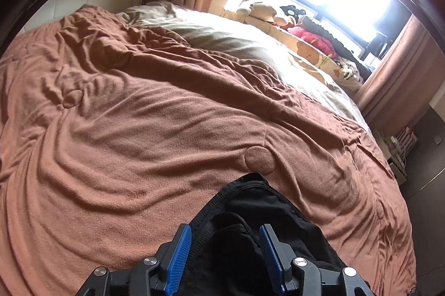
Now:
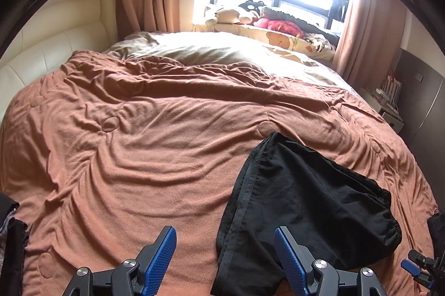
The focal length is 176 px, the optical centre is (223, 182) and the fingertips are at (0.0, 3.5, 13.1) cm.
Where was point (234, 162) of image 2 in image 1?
[191, 198]
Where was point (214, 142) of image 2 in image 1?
[175, 159]
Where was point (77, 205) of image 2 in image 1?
[7, 198]
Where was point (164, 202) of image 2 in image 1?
[82, 234]
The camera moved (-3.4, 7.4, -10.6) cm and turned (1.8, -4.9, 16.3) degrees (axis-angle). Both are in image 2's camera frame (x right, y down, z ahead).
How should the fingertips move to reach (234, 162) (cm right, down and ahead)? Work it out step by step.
Same point in image 1: (191, 198)
Lens distortion: small
Corrected for the turn = (191, 198) rotated by (-1.8, 4.9, -16.3) degrees = (213, 210)
Shift in y = 210 - 162 = 48 px
Pixels from centre = 210 - 182 = 28 px
Depth = (focal length × move down - pixels from centre × move ahead) / shift = (176 × 7.4 - 28 × (-10.6)) / 48 = (1302.4 - (-296.8)) / 48 = 1599.2 / 48 = 33.3 cm
Right of the camera = (x - centre x) × depth / focal length = (234 - 223) × 33.3 / 176 = 2.1 cm
Down from the camera = (y - centre y) × depth / focal length = (162 - 182) × 33.3 / 176 = -3.8 cm
Offset = (right, down, depth) - fingertips = (2.1, -3.8, 33.3) - (0.0, 3.5, 13.1) = (2.1, -7.3, 20.2) cm
Would closing now pinch that exact spot? no
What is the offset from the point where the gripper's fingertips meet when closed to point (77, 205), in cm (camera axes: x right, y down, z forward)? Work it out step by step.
Same point in image 1: (7, 198)
Lens distortion: too large to triangulate
Estimated depth ≈ 22.6 cm
Right of the camera ≈ -25.2 cm
Down from the camera ≈ 4.0 cm
Offset = (right, down, depth) - fingertips = (-25.2, 4.0, 22.6) - (0.0, 3.5, 13.1) = (-25.2, 0.5, 9.5) cm
Would closing now pinch that exact spot? no
